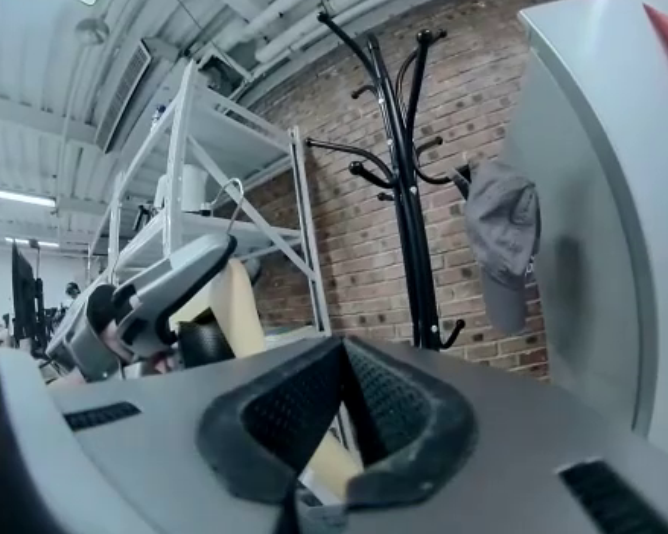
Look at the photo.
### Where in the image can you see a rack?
(403, 189)

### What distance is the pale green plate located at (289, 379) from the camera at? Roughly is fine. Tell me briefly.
There isn't a pale green plate in this view.

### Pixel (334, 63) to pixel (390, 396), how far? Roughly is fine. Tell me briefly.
About 1522 mm.

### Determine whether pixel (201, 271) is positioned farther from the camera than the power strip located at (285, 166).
I don't see a power strip.

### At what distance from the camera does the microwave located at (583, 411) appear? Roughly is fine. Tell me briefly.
I can't see the microwave here.

